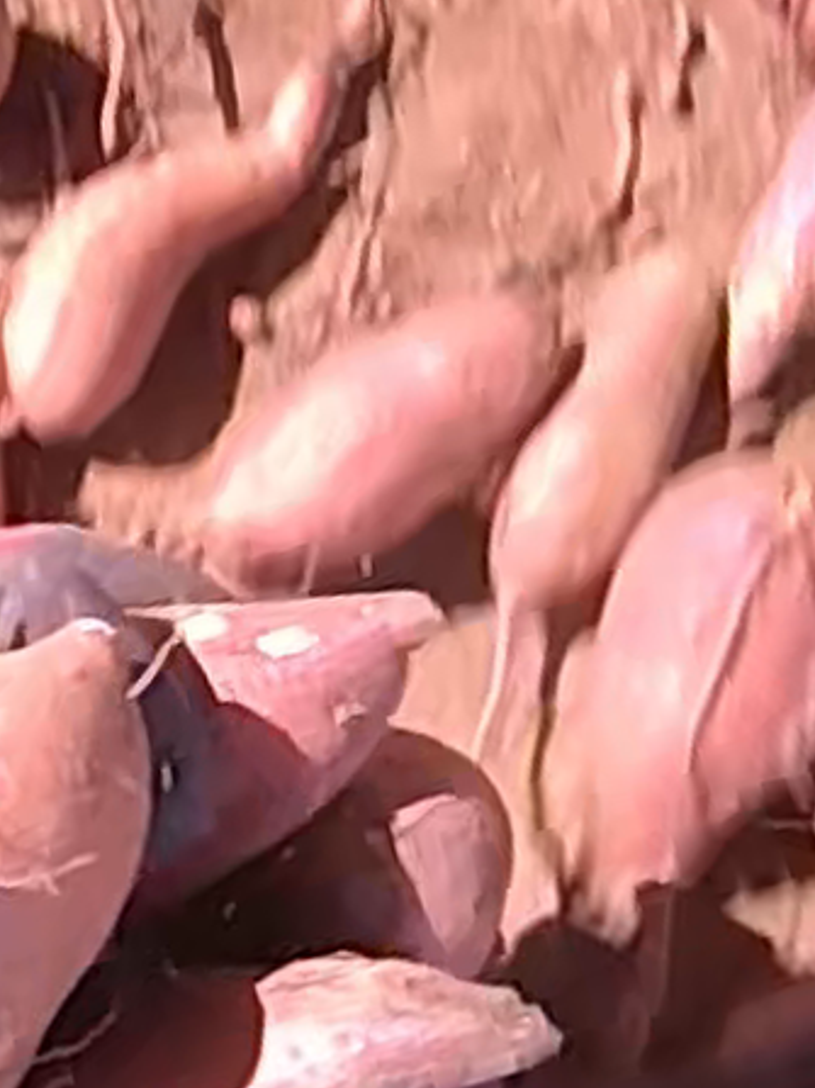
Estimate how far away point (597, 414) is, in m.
0.54
